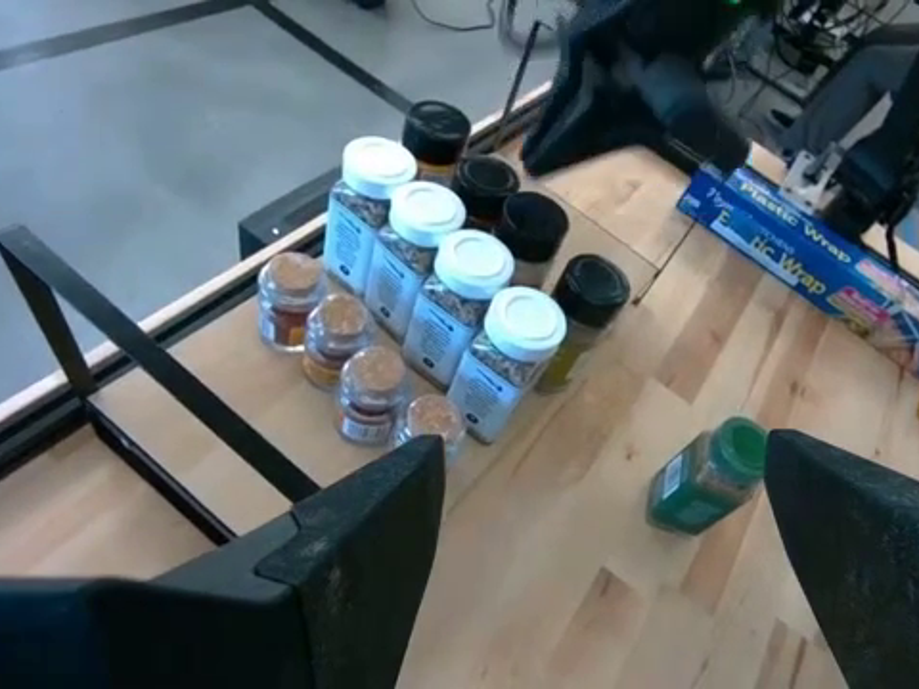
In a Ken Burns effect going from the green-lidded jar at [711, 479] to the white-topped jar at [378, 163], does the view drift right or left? Left.
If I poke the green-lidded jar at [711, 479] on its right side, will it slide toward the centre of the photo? Yes.
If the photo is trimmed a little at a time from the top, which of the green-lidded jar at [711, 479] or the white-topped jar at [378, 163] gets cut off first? The white-topped jar.
